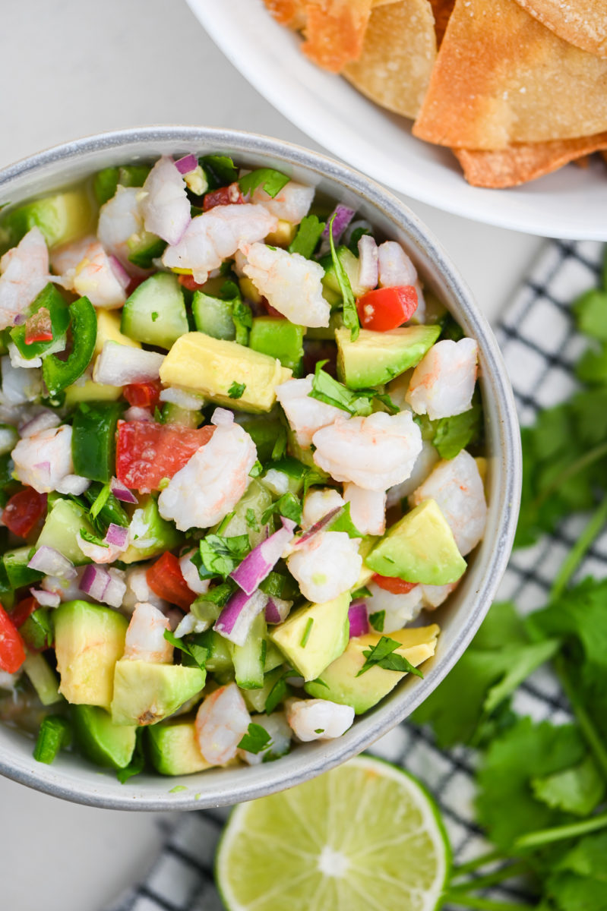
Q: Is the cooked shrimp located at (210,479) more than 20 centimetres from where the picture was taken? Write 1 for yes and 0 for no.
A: 1
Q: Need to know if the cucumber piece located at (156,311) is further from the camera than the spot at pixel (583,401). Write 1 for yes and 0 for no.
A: 0
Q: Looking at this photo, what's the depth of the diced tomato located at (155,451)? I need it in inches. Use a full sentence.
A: The camera sees the diced tomato located at (155,451) at a depth of 10.6 inches.
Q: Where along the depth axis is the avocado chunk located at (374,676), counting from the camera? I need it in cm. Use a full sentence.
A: Seen from the camera, the avocado chunk located at (374,676) lies at a depth of 27.8 centimetres.
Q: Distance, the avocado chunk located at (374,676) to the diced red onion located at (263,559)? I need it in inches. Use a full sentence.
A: The estimated distance from the diced red onion located at (263,559) to the avocado chunk located at (374,676) is 1.4 inches.
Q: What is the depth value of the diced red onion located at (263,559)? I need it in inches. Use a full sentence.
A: Measured from the camera, the diced red onion located at (263,559) is 10.6 inches away.
